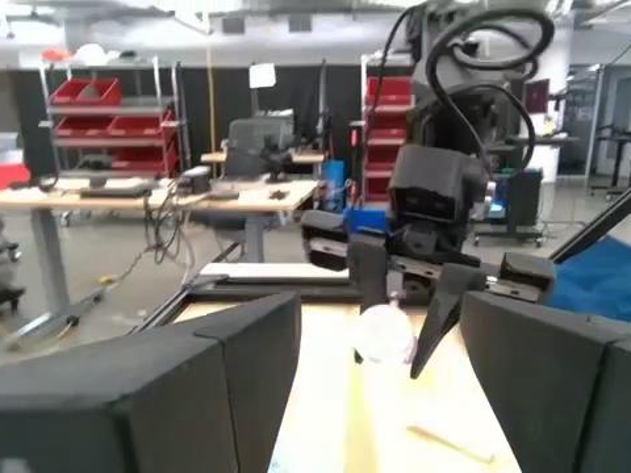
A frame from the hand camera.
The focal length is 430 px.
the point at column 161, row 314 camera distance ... 60 cm
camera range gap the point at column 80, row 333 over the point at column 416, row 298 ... 180 cm
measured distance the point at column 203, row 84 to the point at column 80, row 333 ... 299 cm
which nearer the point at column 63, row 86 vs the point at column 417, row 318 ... The point at column 417, row 318
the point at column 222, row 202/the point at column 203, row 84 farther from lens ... The point at column 203, row 84
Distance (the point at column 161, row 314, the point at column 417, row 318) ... 35 cm
